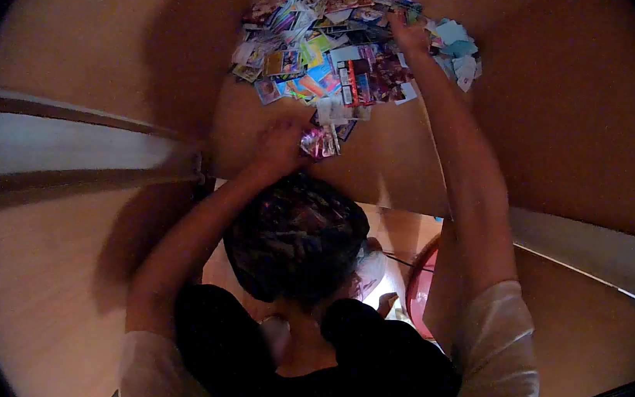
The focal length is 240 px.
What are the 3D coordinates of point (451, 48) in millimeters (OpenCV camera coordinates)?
(326, -367, 428)

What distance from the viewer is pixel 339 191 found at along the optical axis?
490 mm

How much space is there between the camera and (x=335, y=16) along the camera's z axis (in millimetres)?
399

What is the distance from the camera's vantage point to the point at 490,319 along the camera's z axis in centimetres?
16.1

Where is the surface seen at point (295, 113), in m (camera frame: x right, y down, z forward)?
(-0.044, -0.169, 0.457)

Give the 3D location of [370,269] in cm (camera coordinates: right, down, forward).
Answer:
(13.3, 18.1, 57.9)

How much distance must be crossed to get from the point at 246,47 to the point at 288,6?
0.445 feet

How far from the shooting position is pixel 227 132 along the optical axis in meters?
0.434

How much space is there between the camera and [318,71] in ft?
1.470

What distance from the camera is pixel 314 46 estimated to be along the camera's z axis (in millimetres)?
432

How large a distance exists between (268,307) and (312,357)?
0.214 metres

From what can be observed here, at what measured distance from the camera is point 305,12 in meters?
0.408

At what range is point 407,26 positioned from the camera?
0.350 m

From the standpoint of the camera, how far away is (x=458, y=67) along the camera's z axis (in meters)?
0.440
